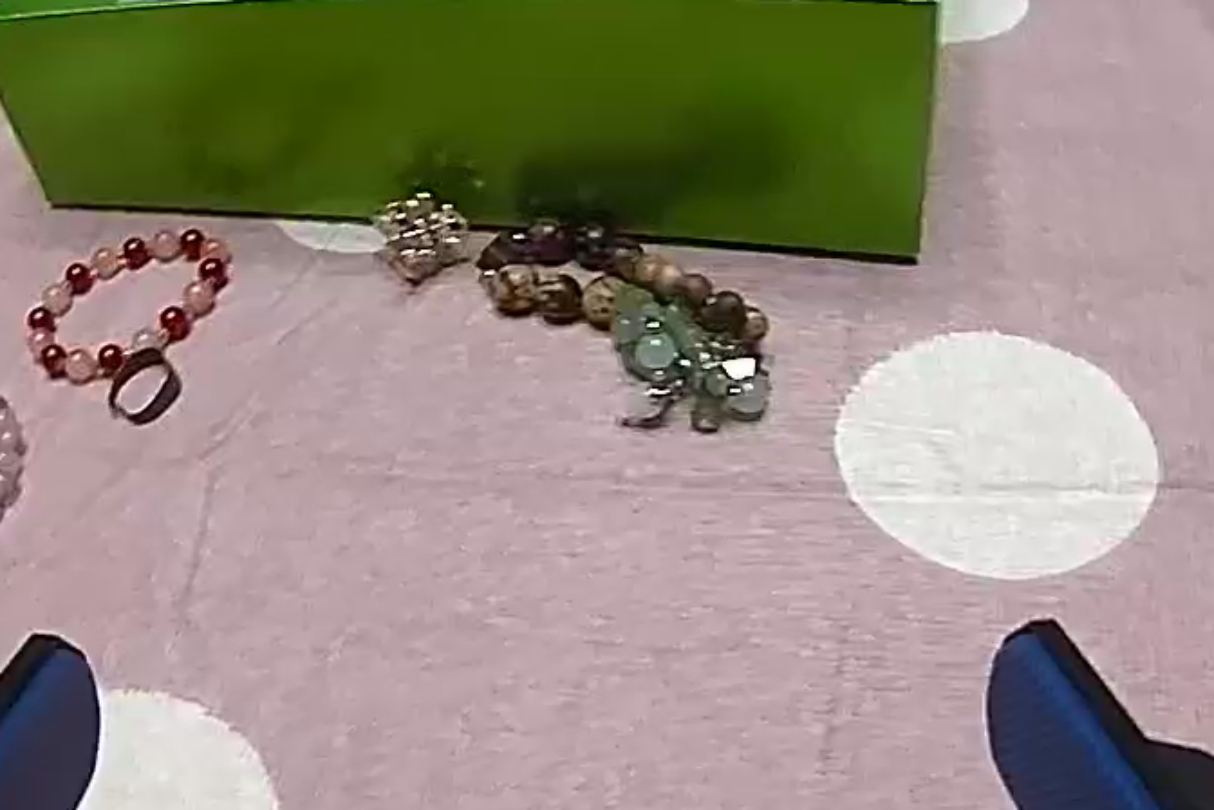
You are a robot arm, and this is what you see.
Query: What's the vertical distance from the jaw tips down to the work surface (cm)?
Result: 7.5 cm
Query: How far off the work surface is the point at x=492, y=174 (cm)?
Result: 2.0 cm
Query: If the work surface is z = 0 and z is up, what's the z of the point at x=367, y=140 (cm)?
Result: 2.9 cm
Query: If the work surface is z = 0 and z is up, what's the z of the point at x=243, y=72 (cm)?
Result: 5.1 cm
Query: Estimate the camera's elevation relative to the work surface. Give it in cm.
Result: 19.1 cm
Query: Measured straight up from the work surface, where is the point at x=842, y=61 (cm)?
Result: 5.8 cm
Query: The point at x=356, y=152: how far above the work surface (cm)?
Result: 2.5 cm
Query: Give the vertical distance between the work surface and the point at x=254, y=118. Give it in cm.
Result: 3.6 cm
